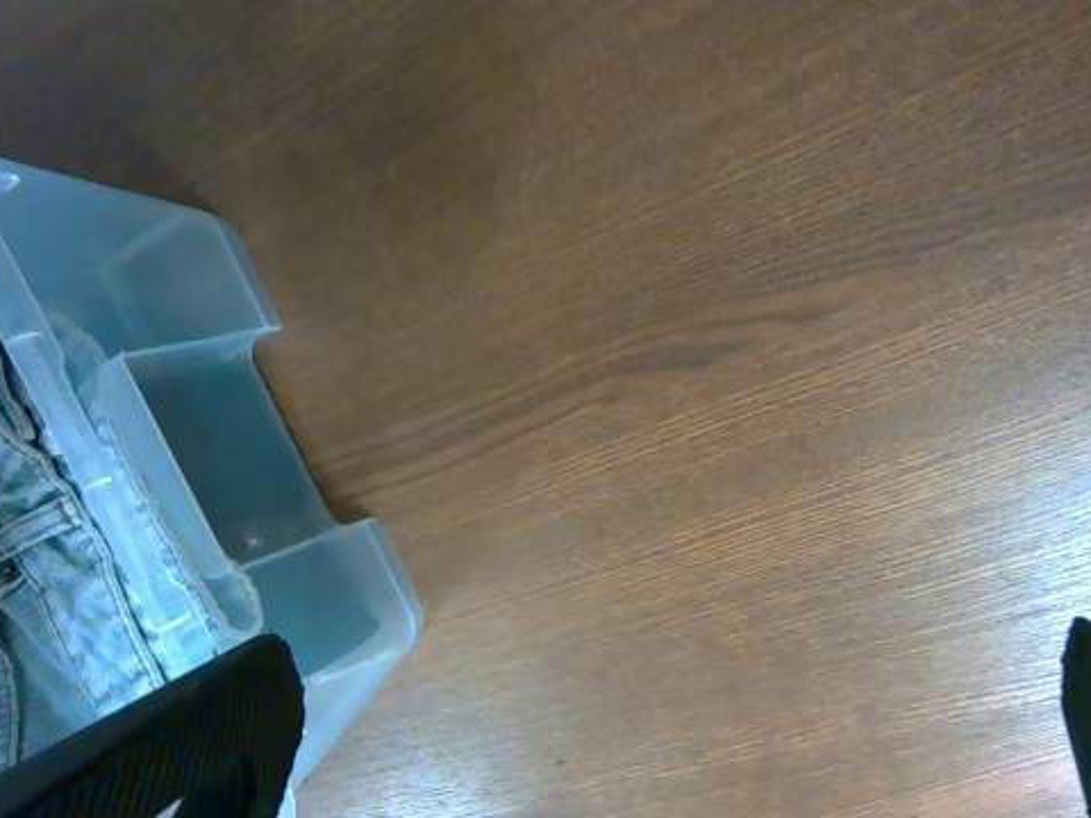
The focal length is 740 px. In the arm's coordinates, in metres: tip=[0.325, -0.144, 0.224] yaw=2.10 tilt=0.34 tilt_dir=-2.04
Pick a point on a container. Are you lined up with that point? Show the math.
Container: pixel (73, 248)
Going straight down, the gripper lands at: (753, 411)
Offset right in the image: about -0.299 m
Offset up in the image: about 0.069 m
Image right, in the arm's axes = (cos(yaw), sin(yaw)) = (cos(2.10), sin(2.10)) = (-0.505, 0.863)
Image up, in the arm's axes = (-sin(yaw), cos(yaw)) = (-0.863, -0.505)
Move = offset right * image right + offset up * image up = -0.299 * (-0.505, 0.863) + 0.069 * (-0.863, -0.505) = (0.091, -0.293) m
Target = tip + move = (0.325, -0.144) + (0.091, -0.293) = (0.416, -0.437) m
Length of the move = sqrt(0.091^2 + (-0.293)^2) = 0.307 m
Lined up (within 0.02 m)? 0.307 >= 0.02, so no
